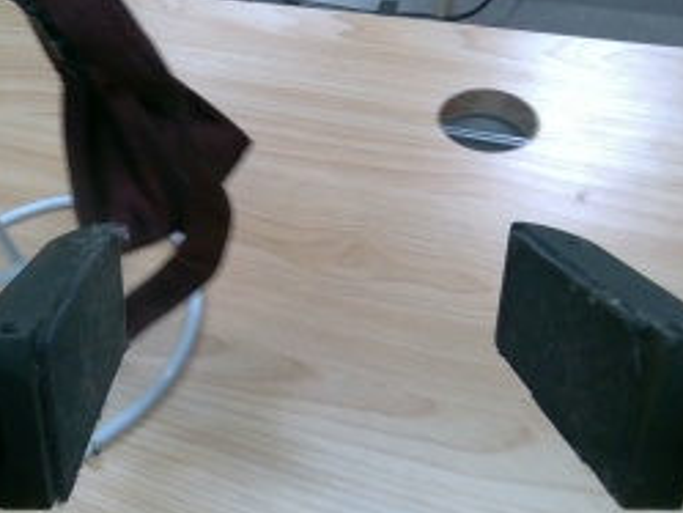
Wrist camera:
Q1. Looking at this photo, is pixel (6, 440) farther from the camera than the strap near (133, 152)?
A1. no

Q2. Pixel (259, 12) — depth? (in cm) No need to be exact. Don't use digits.
A2. thirty-nine centimetres

Q3. Find the depth of pixel (240, 58). (in cm) No need to be exact. Don't use digits.
A3. thirty-six centimetres

Q4. How far back from the lens is pixel (544, 168)? (in cm) No need to be exact. Don't use digits.
A4. thirty centimetres

Q5. Report the depth value at pixel (412, 1). (in cm) No need to be exact. Don't use digits.
A5. one hundred fifty-nine centimetres

Q6. Find the distance between pixel (292, 492) and the camera. (in cm) No need to be exact. Don't use digits.
A6. twenty-one centimetres

Q7. Depth of pixel (462, 412) from the viewer? (in cm) No need to be exact. Don't use digits.
A7. twenty-three centimetres

